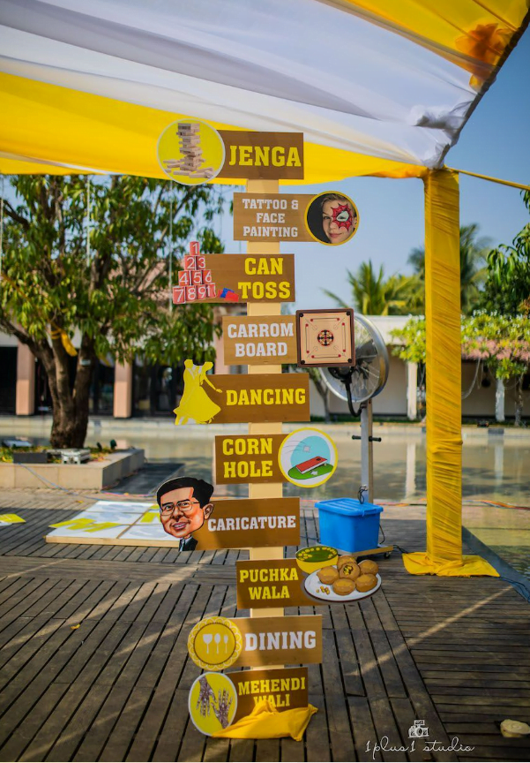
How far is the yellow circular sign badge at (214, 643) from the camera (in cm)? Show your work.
Opposite edges: (187, 643), (242, 643)
True size ~ 25.5 cm
Size in the image = 242 - 187 = 55 px
Focal length ~ 640 px
Distance from the camera = focal length * true size / size in the image = 640 * 25.5 / 55 = 296.7 cm
